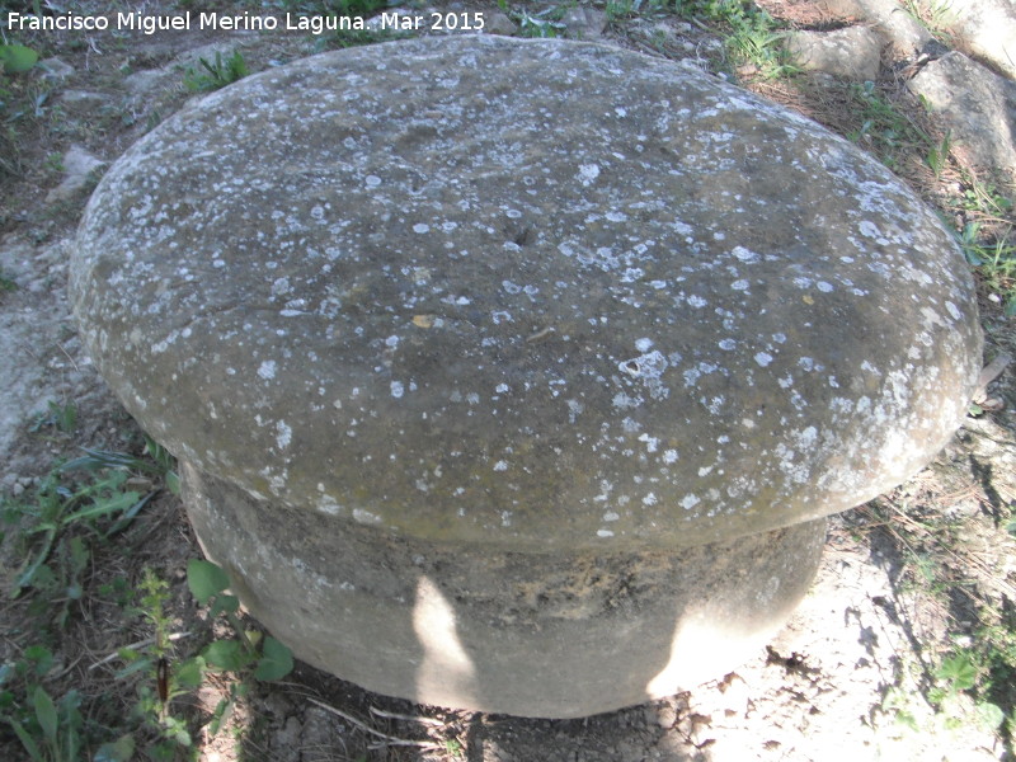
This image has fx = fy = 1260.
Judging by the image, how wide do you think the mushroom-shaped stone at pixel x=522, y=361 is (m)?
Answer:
0.730 meters.
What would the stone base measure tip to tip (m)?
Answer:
0.521 meters.
